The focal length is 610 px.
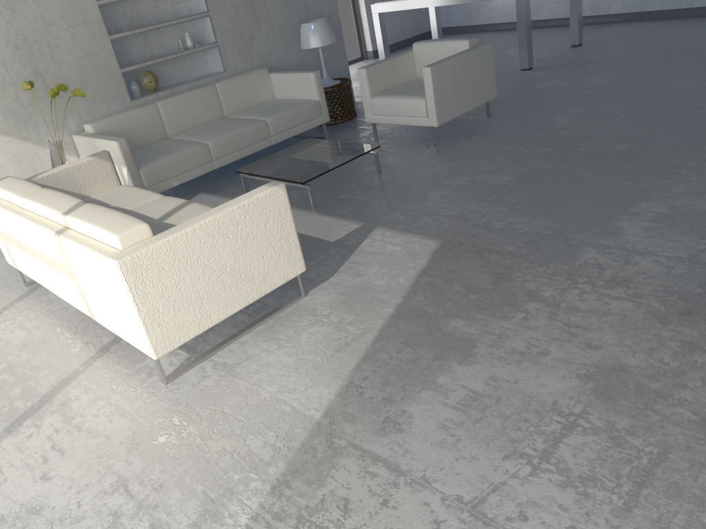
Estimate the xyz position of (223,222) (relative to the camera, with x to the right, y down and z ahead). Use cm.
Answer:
(-52, -17, 246)

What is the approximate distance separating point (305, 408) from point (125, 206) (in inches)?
75.4

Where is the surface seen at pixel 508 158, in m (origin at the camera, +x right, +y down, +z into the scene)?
(1.04, -0.71, 4.11)

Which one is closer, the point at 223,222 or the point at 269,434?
the point at 269,434

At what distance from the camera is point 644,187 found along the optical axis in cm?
330

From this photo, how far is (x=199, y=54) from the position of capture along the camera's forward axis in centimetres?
549

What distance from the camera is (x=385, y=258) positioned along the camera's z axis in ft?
10.3

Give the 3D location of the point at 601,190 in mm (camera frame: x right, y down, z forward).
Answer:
(1373, -410, 3379)

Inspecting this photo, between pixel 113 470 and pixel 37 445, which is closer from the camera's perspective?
pixel 113 470

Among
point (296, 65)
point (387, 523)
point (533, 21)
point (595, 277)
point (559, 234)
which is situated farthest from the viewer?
point (533, 21)

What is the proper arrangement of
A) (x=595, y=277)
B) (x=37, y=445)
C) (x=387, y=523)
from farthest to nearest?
(x=595, y=277) > (x=37, y=445) > (x=387, y=523)

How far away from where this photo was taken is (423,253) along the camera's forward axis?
3.11 m

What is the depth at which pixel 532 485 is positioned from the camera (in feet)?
5.63

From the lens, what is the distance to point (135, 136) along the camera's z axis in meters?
4.77

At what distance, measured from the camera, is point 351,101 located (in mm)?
5884

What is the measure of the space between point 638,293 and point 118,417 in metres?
2.10

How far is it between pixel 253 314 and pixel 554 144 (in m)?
2.51

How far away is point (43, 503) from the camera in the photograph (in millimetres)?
2014

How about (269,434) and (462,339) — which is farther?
(462,339)

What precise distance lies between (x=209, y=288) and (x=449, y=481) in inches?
48.5

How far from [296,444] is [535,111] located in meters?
3.86

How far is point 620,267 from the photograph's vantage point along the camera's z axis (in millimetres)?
2638

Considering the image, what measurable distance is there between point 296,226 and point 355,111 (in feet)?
8.59
